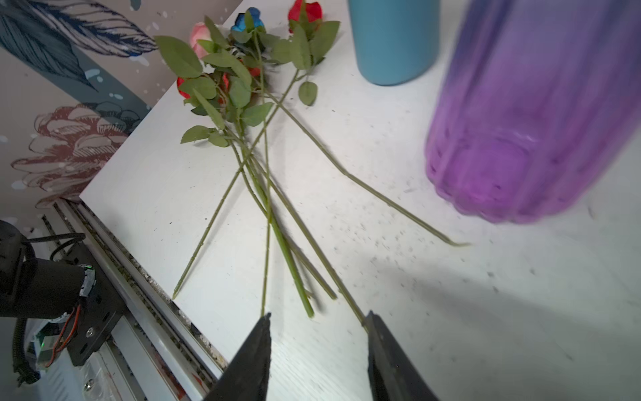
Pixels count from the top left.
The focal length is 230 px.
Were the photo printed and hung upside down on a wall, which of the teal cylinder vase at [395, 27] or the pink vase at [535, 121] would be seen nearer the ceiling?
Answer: The pink vase.
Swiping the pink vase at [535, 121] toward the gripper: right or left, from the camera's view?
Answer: Left.
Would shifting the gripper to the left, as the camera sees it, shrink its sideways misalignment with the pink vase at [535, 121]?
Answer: No.
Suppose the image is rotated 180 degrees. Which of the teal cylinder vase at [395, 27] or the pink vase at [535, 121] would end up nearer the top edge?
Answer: The pink vase.
